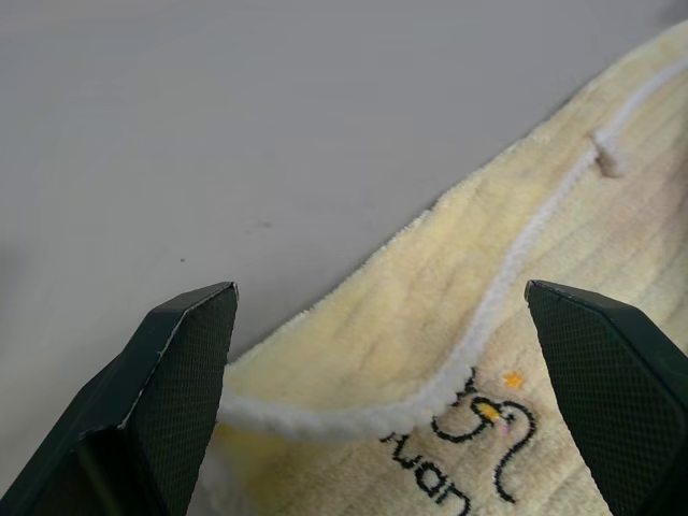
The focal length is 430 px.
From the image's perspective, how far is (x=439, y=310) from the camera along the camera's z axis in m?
0.160

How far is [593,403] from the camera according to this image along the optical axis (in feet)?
0.250

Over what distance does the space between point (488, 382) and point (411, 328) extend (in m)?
0.032

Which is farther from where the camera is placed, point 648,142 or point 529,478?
point 648,142

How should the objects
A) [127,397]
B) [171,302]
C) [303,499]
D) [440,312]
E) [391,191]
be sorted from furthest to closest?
[391,191]
[440,312]
[303,499]
[171,302]
[127,397]

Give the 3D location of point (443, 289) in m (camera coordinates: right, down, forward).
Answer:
(0.039, 0.012, 0.165)

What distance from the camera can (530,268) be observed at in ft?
0.570

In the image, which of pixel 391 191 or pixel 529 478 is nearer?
pixel 529 478

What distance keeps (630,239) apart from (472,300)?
8.5 centimetres

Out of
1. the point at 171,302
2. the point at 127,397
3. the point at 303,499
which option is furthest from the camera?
the point at 303,499

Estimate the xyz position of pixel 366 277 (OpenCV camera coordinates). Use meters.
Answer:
(0.009, 0.007, 0.168)

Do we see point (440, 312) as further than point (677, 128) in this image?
No

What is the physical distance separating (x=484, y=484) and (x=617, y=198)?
153 mm

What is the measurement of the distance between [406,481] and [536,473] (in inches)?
1.58

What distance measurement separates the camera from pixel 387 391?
143 mm

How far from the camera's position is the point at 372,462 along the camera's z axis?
5.14 inches

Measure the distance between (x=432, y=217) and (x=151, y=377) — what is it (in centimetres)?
14.6

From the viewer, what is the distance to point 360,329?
155mm

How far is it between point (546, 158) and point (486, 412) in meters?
0.142

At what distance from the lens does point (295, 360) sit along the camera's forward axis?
149 mm

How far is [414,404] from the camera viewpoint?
0.140m

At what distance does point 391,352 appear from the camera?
0.149 m

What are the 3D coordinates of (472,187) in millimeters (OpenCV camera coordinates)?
(60, -34, 199)
